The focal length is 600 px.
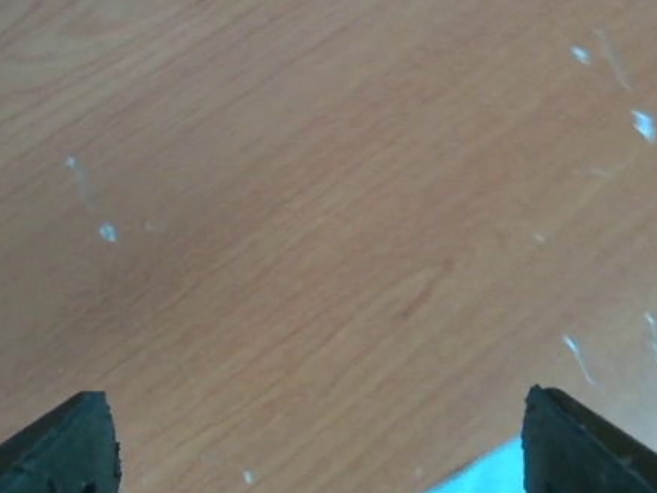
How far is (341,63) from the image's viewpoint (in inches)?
9.61

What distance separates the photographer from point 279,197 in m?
0.236

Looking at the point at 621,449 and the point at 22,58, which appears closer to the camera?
the point at 621,449

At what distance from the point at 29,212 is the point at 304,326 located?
4.73 inches

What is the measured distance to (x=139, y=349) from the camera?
227 millimetres

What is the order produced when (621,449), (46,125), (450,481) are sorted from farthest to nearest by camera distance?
(46,125) → (450,481) → (621,449)

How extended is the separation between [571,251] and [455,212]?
4.6cm

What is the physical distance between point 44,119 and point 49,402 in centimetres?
11.4

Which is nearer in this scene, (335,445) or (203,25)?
(335,445)

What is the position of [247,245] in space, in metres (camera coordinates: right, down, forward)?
(-0.032, 0.000, 0.233)

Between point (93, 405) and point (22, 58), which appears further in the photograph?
point (22, 58)

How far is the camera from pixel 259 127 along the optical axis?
0.787 ft

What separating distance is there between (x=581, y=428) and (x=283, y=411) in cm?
15.8

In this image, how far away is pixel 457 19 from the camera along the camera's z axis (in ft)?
0.810

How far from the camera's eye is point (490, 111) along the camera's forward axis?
24.1cm

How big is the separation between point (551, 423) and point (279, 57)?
197mm

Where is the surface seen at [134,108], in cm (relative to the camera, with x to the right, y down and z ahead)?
(-8.0, -5.7, 24.1)

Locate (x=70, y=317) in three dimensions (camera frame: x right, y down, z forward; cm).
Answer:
(-10.0, 2.7, 22.9)

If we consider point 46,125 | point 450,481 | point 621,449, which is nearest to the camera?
point 621,449

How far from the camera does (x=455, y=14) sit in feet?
0.811

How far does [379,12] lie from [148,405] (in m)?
0.183

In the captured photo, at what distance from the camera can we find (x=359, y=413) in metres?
0.223

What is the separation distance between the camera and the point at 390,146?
23.9cm
